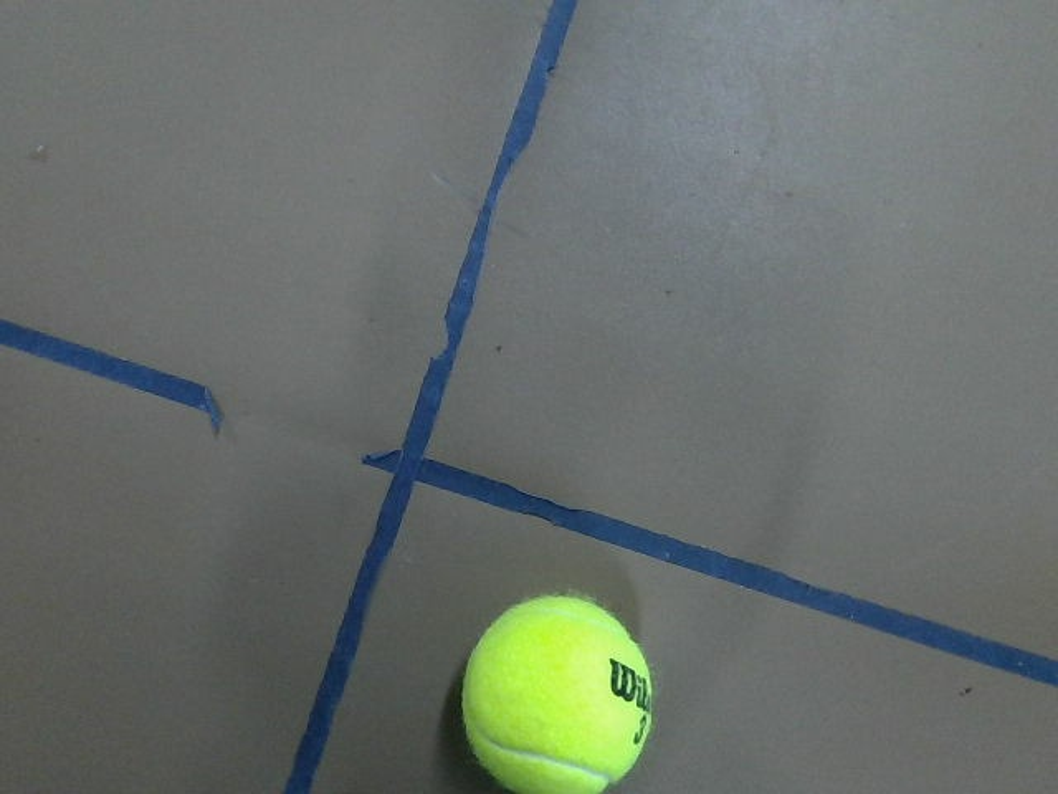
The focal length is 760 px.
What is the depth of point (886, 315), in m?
0.318
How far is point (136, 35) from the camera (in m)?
0.333
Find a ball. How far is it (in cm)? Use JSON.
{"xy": [556, 682], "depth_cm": 25.3}
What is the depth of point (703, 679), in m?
0.311
